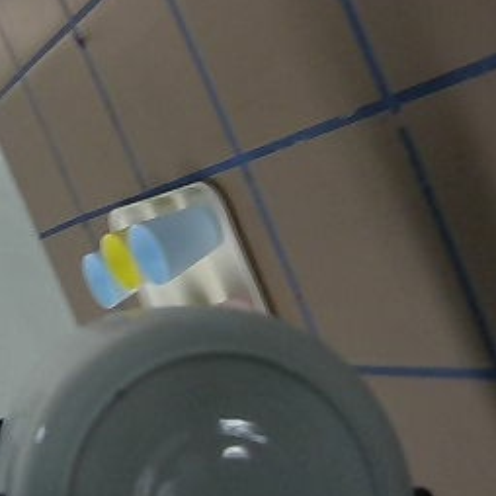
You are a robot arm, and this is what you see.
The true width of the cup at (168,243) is 5.4 centimetres.
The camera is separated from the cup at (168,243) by 88.7 centimetres.
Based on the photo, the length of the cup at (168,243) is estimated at 8.9 centimetres.
